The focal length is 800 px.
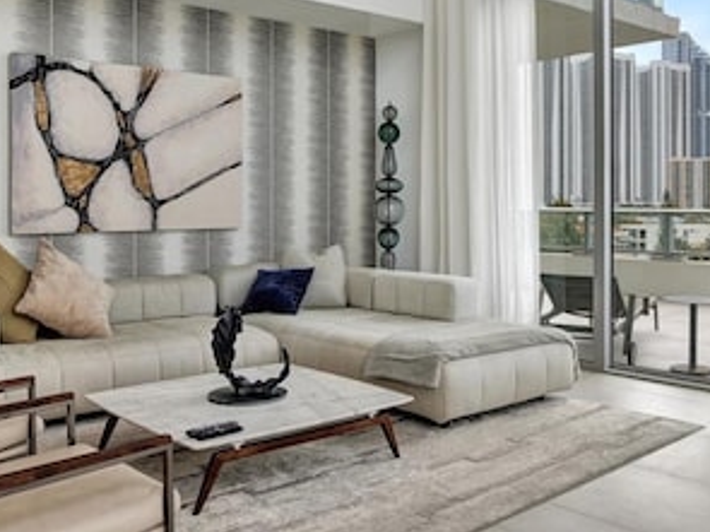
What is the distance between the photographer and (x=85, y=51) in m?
5.09

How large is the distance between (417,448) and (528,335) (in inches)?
40.9

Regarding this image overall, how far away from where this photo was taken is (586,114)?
17.3 ft

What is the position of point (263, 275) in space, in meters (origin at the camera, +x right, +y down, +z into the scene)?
(-0.58, 0.05, 5.40)

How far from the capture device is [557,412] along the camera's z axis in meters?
4.23

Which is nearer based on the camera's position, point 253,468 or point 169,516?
point 169,516

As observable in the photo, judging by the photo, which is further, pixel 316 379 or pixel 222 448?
pixel 316 379

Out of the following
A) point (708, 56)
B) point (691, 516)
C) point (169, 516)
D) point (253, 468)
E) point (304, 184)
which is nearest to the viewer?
point (169, 516)

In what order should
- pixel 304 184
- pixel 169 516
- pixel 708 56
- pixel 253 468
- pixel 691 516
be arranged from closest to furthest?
pixel 169 516, pixel 691 516, pixel 253 468, pixel 708 56, pixel 304 184

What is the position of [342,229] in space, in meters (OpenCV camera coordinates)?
(-0.08, -0.29, 6.31)

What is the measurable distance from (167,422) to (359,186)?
3.52 m

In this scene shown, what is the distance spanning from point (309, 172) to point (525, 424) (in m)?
2.84

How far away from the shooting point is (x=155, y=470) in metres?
3.60

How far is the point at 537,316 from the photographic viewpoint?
5520 mm

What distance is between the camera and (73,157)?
505cm

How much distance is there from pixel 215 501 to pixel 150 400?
1.75 ft

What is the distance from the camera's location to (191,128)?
5455mm

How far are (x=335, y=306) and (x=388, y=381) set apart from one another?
4.84 feet

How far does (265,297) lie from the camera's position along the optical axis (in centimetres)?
532

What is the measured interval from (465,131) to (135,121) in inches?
87.2

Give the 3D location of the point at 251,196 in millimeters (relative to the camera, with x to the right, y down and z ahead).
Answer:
(-720, -511, 5818)

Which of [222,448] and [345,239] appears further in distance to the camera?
[345,239]

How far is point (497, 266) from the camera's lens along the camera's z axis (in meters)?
5.53
